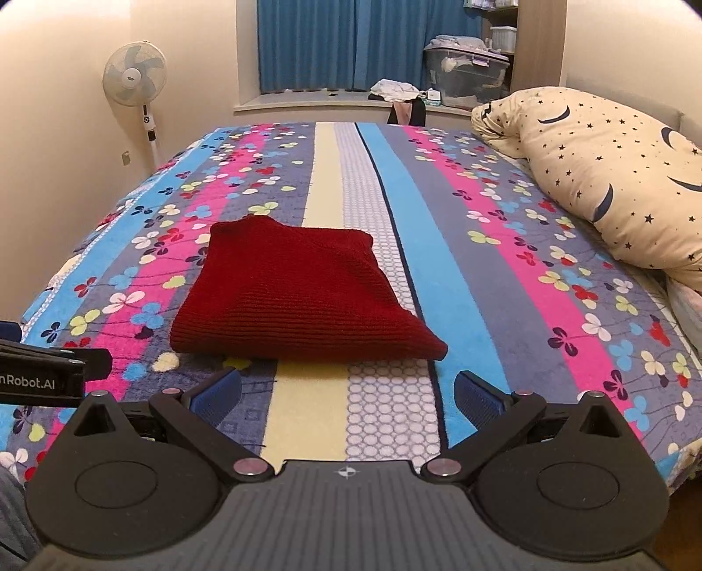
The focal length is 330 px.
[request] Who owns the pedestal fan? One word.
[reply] Unknown
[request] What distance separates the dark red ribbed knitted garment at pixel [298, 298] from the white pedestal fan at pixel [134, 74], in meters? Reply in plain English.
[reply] ~1.98 metres
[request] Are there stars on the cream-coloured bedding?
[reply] Yes, small dark stars.
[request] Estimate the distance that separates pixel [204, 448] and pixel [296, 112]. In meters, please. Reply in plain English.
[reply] About 2.27 metres apart.
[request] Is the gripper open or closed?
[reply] It's open.
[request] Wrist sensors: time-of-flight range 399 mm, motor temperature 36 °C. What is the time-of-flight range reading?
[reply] 399 mm
